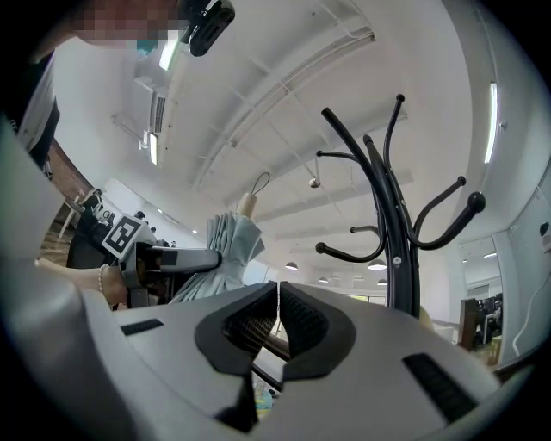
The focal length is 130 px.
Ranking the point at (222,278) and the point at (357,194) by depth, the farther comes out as the point at (357,194).
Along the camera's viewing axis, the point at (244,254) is 18 cm out.
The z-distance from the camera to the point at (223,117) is 188 cm.
